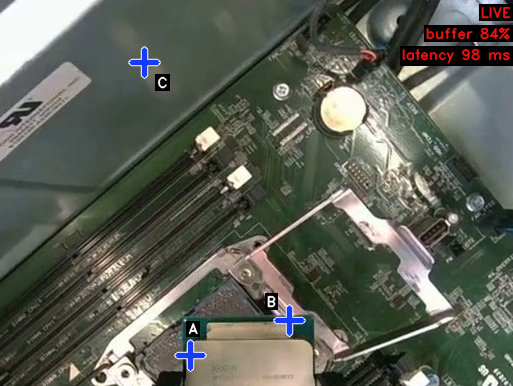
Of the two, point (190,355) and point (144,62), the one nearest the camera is point (144,62).
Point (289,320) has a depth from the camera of 0.157 m.
